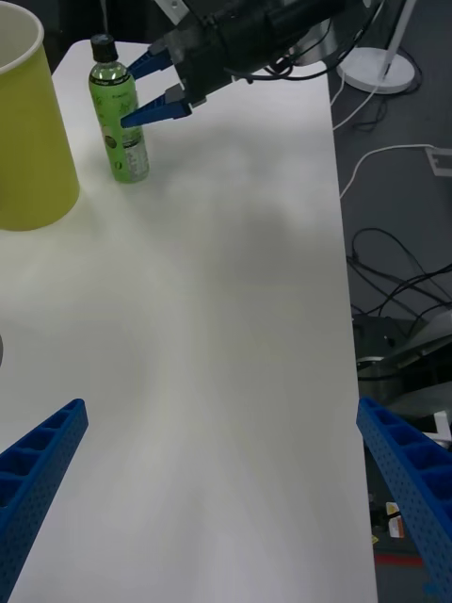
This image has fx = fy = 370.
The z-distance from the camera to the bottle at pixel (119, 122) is 51.2 cm.
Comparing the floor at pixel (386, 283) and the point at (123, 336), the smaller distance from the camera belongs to the point at (123, 336).
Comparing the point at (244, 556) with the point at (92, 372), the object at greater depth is the point at (92, 372).
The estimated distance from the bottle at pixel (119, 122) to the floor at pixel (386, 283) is 127.1 cm.
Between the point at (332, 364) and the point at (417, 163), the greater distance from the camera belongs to the point at (417, 163).
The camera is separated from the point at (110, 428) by 40.5 cm.
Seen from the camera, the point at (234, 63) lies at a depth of 39.8 cm.
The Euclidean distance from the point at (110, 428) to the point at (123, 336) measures 11.0 cm.
